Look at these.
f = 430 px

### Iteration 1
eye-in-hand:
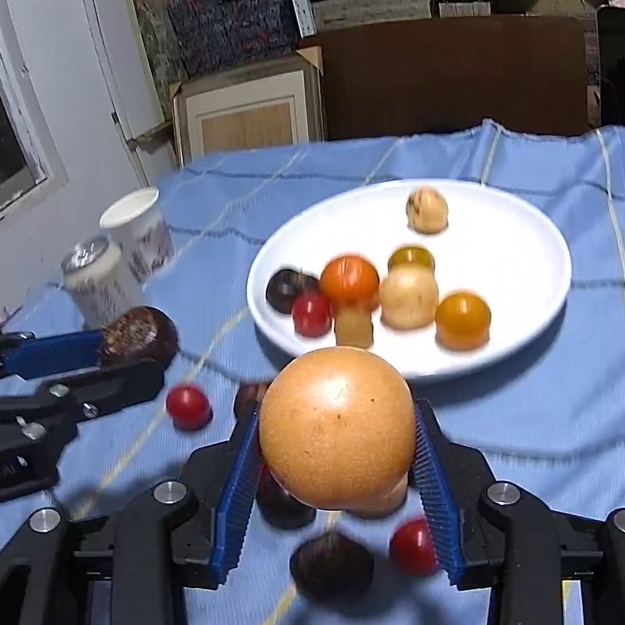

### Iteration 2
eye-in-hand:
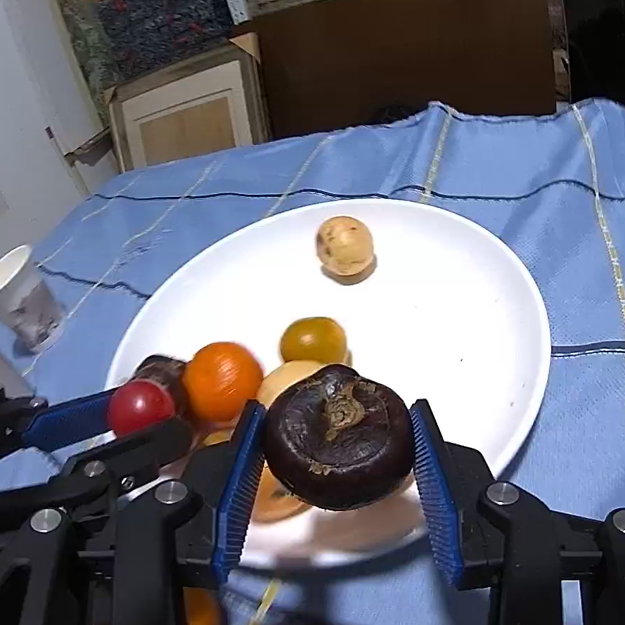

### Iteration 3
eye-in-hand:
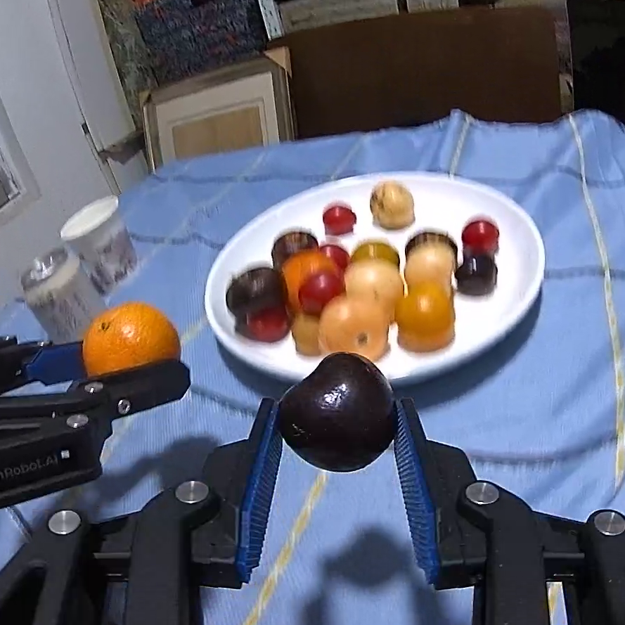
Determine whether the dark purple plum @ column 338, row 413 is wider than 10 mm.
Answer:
yep
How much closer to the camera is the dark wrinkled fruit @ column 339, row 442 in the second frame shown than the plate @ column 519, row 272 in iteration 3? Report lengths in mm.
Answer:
185

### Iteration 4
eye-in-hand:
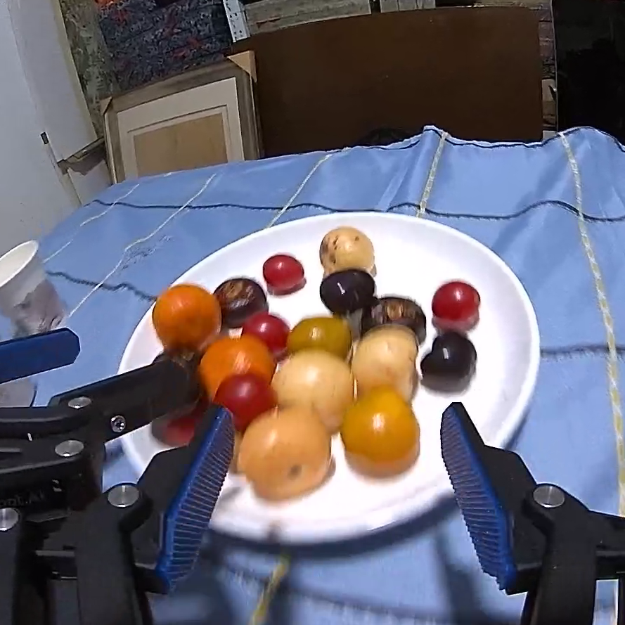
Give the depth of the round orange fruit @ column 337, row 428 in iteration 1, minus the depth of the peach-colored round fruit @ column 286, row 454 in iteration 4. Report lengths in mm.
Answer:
-83
